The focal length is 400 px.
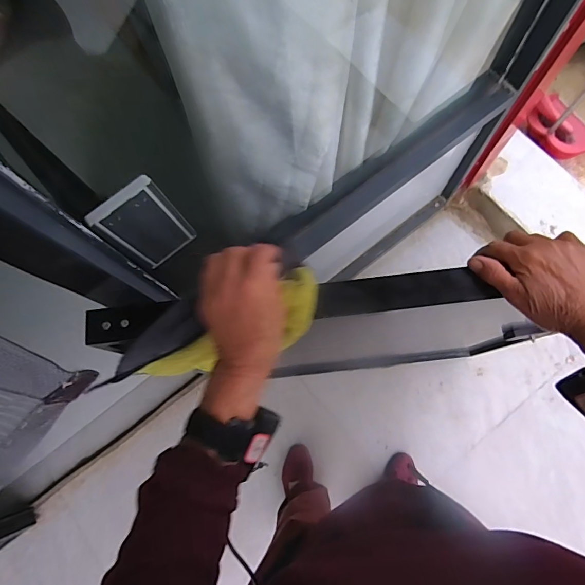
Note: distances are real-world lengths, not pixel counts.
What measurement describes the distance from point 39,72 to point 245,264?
211.7 cm

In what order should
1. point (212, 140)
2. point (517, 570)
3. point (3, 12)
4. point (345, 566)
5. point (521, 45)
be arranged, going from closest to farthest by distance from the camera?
1. point (517, 570)
2. point (345, 566)
3. point (212, 140)
4. point (521, 45)
5. point (3, 12)

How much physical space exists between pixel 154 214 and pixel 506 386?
47.04 inches

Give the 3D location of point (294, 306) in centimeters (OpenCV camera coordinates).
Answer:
(0.2, 1.5, 41.9)

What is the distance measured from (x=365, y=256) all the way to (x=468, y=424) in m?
0.62

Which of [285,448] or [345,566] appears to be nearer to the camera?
[345,566]

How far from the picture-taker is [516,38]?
2.648 ft

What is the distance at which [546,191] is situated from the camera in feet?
4.43

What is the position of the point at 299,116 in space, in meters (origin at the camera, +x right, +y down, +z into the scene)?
(0.010, -0.248, 0.570)

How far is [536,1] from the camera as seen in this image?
2.399ft

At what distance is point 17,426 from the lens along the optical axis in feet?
1.20

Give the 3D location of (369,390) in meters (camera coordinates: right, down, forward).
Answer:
(0.246, 0.313, 1.285)

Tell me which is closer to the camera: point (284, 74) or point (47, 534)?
point (284, 74)

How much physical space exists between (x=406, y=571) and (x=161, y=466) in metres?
0.20

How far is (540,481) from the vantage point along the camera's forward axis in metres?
1.19

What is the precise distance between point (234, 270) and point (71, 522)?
126.4 centimetres

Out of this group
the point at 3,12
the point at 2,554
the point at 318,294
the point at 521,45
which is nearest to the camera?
the point at 318,294

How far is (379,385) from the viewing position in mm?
1293

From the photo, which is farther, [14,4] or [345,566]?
[14,4]

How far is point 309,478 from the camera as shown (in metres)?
1.19

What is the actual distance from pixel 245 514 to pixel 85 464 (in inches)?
20.61

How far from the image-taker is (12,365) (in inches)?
12.58

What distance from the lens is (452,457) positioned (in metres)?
1.23
